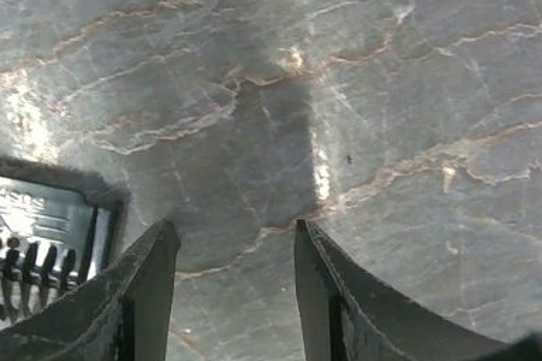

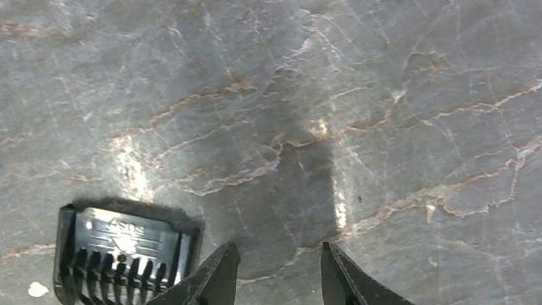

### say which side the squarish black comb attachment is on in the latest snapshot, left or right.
Left.

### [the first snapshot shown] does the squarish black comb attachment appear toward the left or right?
Left.

